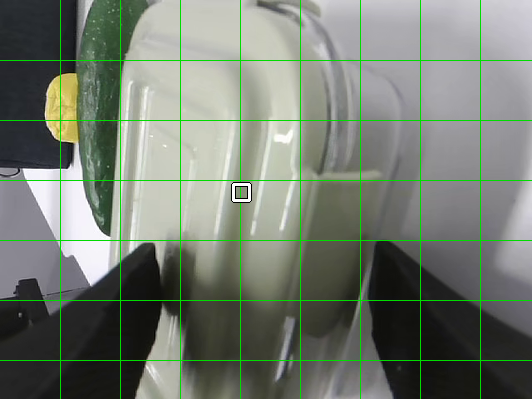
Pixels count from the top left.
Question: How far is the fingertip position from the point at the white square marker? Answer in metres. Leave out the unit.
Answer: 0.039

